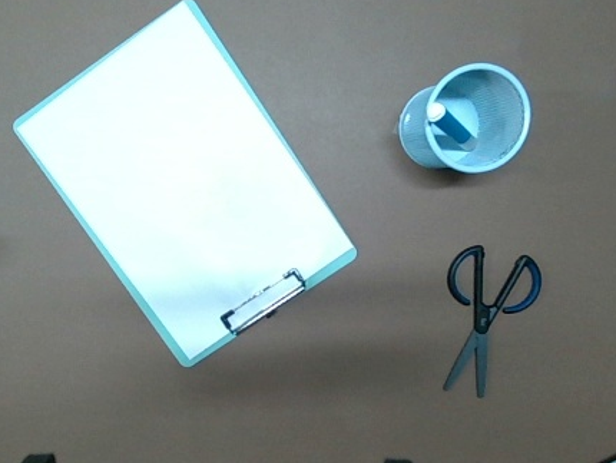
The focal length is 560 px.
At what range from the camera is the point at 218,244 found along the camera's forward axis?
0.57 m

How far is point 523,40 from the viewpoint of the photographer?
58.0 centimetres

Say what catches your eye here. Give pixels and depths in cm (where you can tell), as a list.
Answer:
- blue marker (451, 125): 50.2 cm
- light-blue mesh cup (502, 88)

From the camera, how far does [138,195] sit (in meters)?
0.56

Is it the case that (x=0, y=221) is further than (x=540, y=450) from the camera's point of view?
No

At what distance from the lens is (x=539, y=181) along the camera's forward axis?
0.59 m

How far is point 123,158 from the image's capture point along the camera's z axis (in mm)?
557

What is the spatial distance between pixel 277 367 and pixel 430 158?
0.867 feet

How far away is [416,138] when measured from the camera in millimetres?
523

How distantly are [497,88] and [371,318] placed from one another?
0.828ft

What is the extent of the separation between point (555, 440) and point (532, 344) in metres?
0.11

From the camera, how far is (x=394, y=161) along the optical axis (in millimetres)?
580

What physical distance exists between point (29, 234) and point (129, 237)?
0.11 meters

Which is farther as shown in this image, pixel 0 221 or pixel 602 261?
pixel 602 261

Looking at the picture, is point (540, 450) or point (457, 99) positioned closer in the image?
point (457, 99)

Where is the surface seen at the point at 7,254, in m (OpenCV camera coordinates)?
(-0.315, 0.024, 0.557)

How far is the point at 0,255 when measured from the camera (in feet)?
1.82

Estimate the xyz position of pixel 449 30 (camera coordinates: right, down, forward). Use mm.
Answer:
(138, -197, 574)
